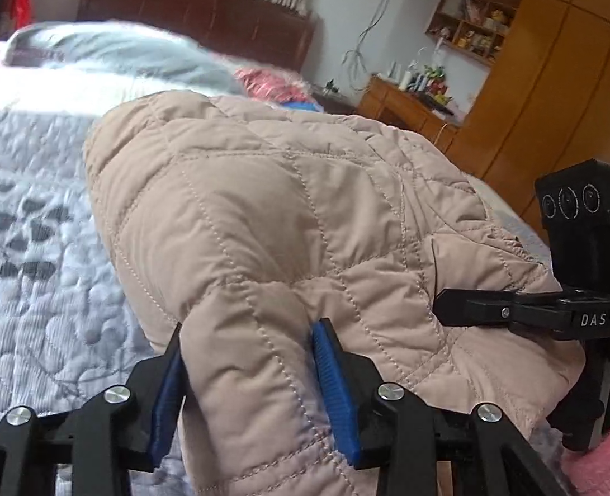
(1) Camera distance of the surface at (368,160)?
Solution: 20.6 centimeters or so.
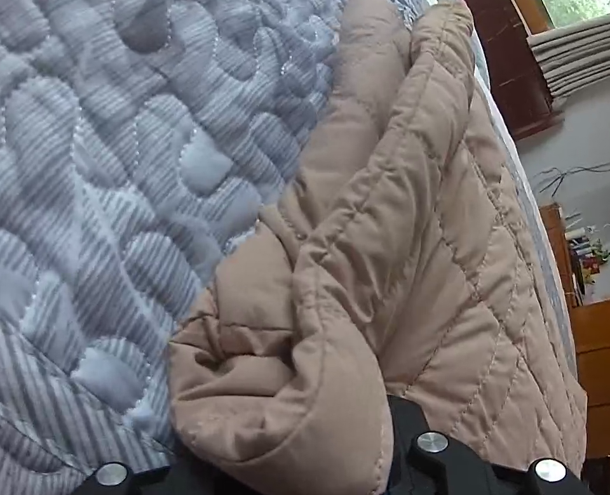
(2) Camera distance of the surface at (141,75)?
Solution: 9.4 centimeters or so.
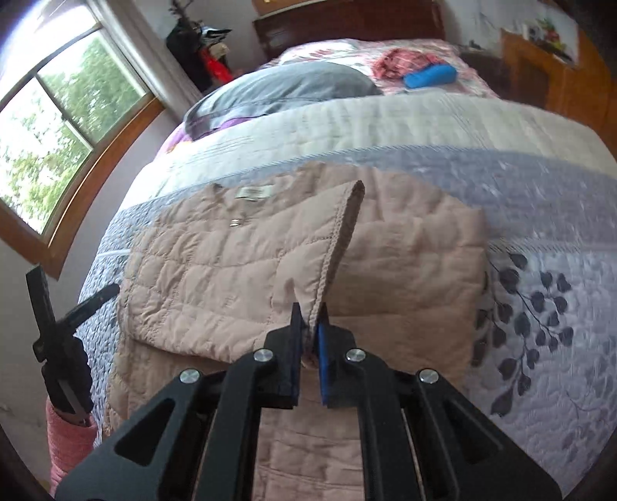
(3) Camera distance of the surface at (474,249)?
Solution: 17.5 centimeters or so.
